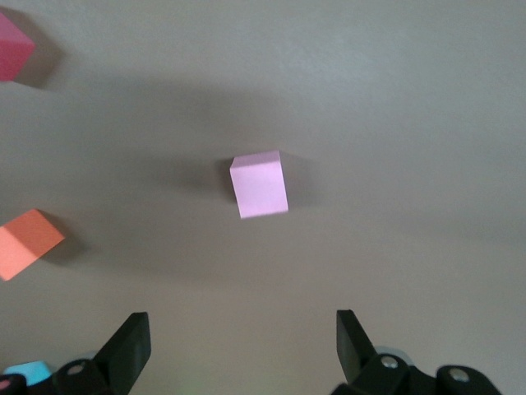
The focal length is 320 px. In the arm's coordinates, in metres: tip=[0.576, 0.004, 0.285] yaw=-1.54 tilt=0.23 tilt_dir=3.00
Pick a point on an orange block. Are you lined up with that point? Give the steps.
Orange block: at (28, 236)
Spot straight below the gripper: (260, 185)
Gap right in the picture ~ -0.316 m
Gap up in the picture ~ -0.076 m
Picture right, in the arm's axes = (cos(yaw), sin(yaw)) = (cos(-1.54), sin(-1.54)) = (0.031, -1.000)
Picture up, in the arm's axes = (-sin(yaw), cos(yaw)) = (1.000, 0.031)
Move = gap right * picture right + gap up * picture up = -0.316 * (0.031, -1.000) + (-0.076) * (1.000, 0.031) = (-0.086, 0.314) m
New position = tip + move = (0.576, 0.004) + (-0.086, 0.314) = (0.490, 0.318) m
Length of the move = sqrt((-0.086)**2 + 0.314**2) = 0.326 m
Lined up (within 0.02 m)? 0.326 >= 0.02, so no
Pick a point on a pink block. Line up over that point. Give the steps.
Pink block: at (256, 173)
Spot straight below the gripper: (260, 185)
Gap right in the picture ~ -0.004 m
Gap up in the picture ~ 0.014 m
Picture right, in the arm's axes = (cos(yaw), sin(yaw)) = (cos(-1.54), sin(-1.54)) = (0.031, -1.000)
Picture up, in the arm's axes = (-sin(yaw), cos(yaw)) = (1.000, 0.031)
Move = gap right * picture right + gap up * picture up = -0.004 * (0.031, -1.000) + 0.014 * (1.000, 0.031) = (0.014, 0.004) m
New position = tip + move = (0.576, 0.004) + (0.014, 0.004) = (0.590, 0.008) m
Length of the move = sqrt(0.014**2 + 0.004**2) = 0.015 m
Lined up before moving (within 0.02 m)? 0.015 < 0.02, so yes
